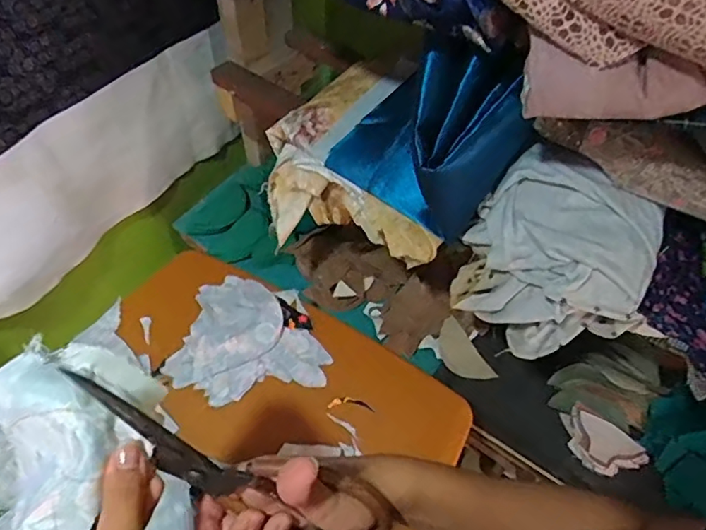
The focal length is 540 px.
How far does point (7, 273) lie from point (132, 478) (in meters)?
0.63

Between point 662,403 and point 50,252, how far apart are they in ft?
2.95

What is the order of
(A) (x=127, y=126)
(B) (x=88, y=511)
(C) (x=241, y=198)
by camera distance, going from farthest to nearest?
(C) (x=241, y=198) → (A) (x=127, y=126) → (B) (x=88, y=511)

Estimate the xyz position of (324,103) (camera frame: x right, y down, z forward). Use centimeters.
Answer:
(-3.4, -19.7, 66.5)

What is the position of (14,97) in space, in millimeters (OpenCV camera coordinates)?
(-407, -202, 671)

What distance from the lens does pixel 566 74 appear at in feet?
1.37

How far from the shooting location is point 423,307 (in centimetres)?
84.6

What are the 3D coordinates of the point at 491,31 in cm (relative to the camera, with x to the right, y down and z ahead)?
(11.7, -19.6, 45.2)

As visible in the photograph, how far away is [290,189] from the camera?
68.7 cm

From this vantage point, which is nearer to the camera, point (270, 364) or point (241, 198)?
point (270, 364)

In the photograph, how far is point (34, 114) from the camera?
0.71m

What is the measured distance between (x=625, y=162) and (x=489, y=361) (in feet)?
1.22

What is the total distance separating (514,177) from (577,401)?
35.8 centimetres

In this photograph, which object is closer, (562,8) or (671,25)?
(671,25)

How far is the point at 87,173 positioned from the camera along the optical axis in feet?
2.70

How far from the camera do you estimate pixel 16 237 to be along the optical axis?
757 millimetres

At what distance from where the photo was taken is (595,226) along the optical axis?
1.733 feet

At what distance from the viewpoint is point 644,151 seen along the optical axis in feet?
1.67

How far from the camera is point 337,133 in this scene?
0.64 m

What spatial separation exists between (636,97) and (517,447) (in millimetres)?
513

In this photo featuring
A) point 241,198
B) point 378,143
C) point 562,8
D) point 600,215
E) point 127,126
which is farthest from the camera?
point 241,198

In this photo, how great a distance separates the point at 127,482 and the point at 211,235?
0.69 m
